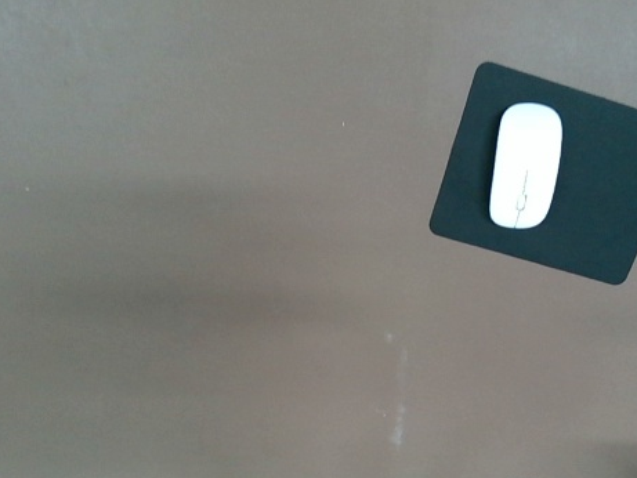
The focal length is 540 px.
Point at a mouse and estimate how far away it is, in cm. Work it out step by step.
Location: (524, 165)
Edge pixels: (518, 228), (534, 103)
Apparent span = sqrt((534 - 518)^2 + (228 - 103)^2) = 126 px
Real span: about 11.2 cm
Depth = focal length * real span / apparent span = 540 * 11.2 / 126 = 48.0 cm
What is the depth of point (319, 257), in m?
0.530
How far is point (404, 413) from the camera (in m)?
0.588
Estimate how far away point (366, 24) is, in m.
0.462
